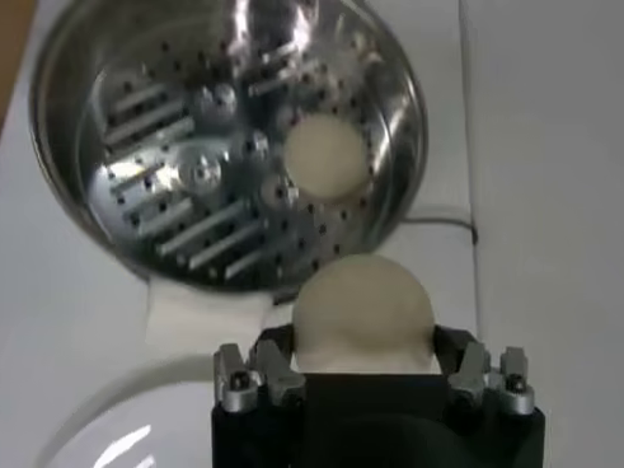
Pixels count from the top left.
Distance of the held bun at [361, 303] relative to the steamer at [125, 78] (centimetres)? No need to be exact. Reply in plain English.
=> A string stretched from the steamer at [125, 78] to the held bun at [361, 303] would measure 31 centimetres.
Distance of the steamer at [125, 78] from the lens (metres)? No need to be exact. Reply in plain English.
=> The estimated depth of the steamer at [125, 78] from the camera is 0.39 metres.
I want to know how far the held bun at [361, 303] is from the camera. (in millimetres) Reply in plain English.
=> From the lens, the held bun at [361, 303] is about 224 millimetres away.
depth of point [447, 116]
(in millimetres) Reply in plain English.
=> The distance between the lens and point [447, 116] is 624 millimetres.
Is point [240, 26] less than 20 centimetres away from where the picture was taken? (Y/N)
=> N
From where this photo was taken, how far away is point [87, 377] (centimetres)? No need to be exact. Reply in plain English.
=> From where the picture was taken, point [87, 377] is about 46 centimetres away.
